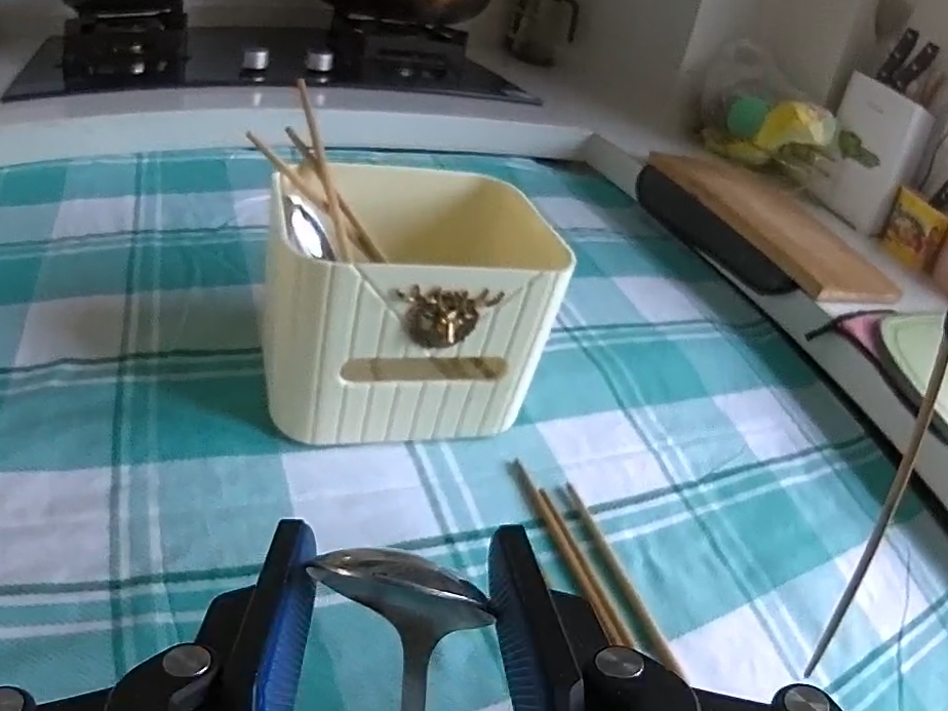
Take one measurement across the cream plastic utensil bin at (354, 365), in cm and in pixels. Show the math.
Actual size ~ 17.7 cm
Edge pixels: (418, 168), (418, 440)
Size in pixels = 440 - 168 = 272 px
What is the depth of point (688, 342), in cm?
53.5
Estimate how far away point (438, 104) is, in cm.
77.0
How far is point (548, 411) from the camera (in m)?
0.432
